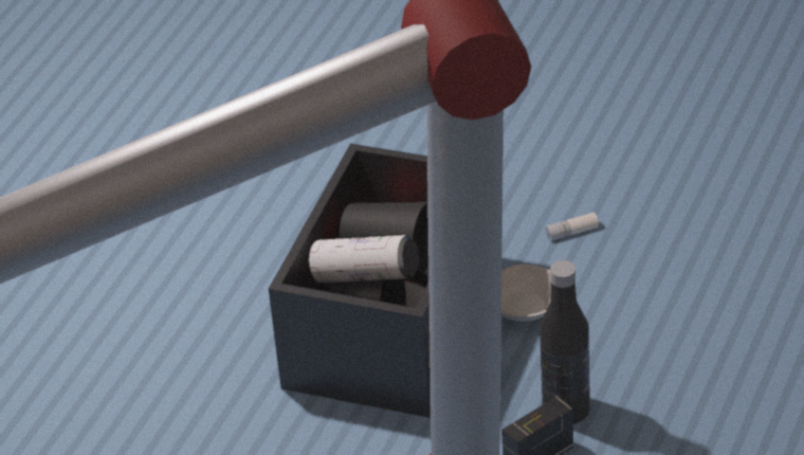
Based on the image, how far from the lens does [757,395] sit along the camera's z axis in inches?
121.00

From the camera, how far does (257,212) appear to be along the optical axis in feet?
11.189

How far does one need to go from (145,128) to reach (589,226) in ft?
2.254

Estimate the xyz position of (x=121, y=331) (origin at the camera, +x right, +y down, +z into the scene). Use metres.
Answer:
(-0.368, 0.136, 3.238)

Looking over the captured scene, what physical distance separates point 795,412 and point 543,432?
0.327 metres

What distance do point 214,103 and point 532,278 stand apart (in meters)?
0.628

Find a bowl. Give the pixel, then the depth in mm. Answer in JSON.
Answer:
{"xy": [525, 292], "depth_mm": 3243}

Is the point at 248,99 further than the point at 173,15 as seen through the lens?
No

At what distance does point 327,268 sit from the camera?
308.0 cm

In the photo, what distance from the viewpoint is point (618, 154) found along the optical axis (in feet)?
11.361

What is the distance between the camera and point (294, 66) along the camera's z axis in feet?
12.040

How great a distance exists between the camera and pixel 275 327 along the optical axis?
10.059 ft

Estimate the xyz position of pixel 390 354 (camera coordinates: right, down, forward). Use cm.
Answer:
(-1.5, 15.6, 302.8)

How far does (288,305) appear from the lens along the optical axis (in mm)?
3033

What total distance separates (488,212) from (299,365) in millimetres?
759

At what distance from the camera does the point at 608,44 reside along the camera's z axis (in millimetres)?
3666

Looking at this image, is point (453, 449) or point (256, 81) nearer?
point (453, 449)

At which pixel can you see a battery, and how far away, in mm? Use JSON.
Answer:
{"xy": [572, 227], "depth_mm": 3319}

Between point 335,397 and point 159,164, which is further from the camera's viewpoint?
point 335,397
